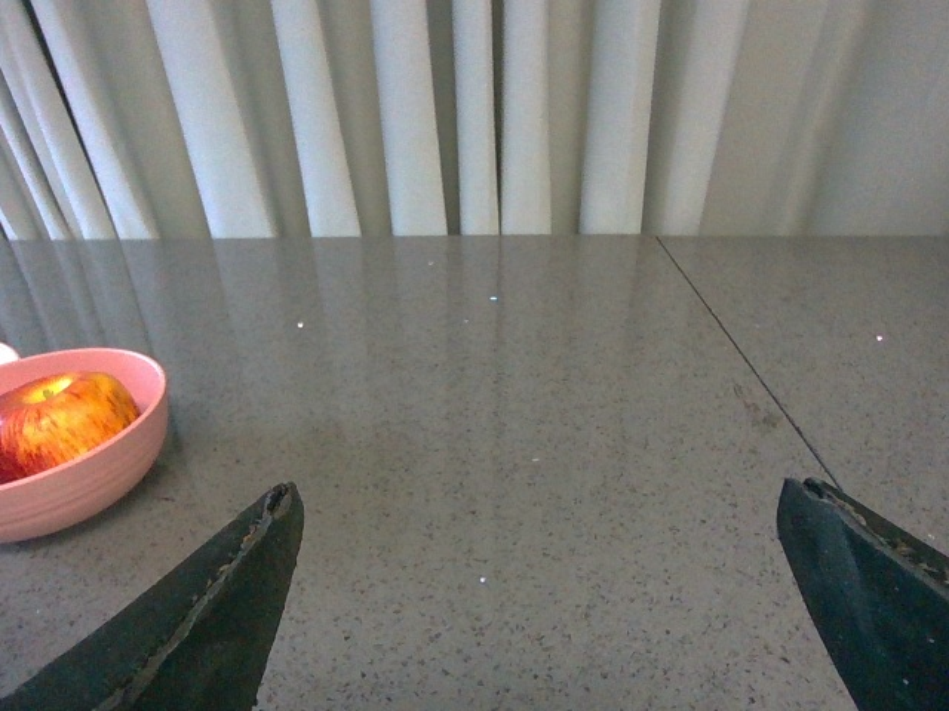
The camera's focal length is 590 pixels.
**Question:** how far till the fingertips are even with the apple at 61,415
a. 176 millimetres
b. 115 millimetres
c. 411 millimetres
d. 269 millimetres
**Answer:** a

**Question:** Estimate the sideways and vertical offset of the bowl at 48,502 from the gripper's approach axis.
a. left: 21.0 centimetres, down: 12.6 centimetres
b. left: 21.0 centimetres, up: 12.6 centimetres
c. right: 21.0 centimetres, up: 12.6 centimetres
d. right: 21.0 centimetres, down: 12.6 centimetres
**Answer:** a

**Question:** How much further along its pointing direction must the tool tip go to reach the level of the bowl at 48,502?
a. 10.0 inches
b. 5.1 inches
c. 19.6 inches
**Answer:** b

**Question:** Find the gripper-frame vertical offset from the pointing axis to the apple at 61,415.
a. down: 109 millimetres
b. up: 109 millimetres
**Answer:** a

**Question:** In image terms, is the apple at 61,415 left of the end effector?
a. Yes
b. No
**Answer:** a

